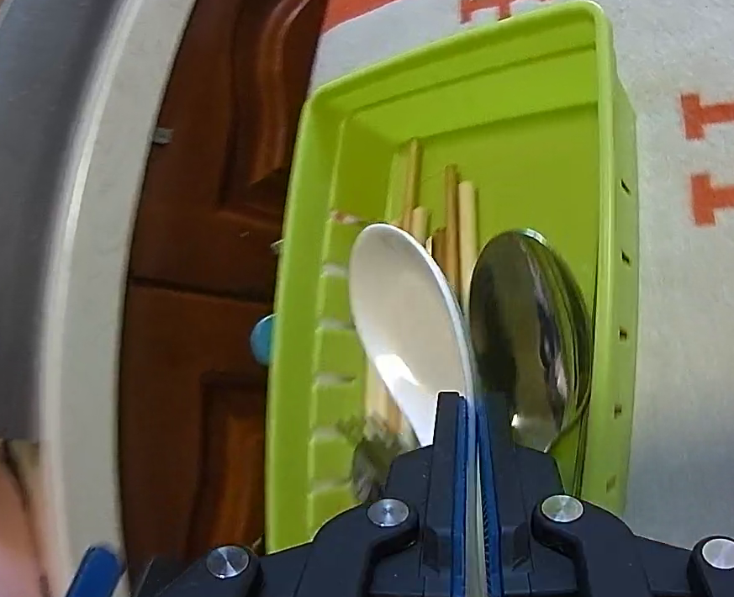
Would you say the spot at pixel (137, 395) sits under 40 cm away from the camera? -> Yes
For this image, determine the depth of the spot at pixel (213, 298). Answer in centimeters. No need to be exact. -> Its depth is about 34 cm.
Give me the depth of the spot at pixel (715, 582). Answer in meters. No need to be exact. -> Around 0.05 m.
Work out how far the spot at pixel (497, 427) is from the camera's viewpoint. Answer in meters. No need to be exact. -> Roughly 0.10 m.
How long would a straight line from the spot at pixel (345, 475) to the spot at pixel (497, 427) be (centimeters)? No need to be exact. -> About 10 cm, straight-line.
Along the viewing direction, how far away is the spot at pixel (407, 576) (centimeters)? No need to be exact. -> Estimated at 7 cm.
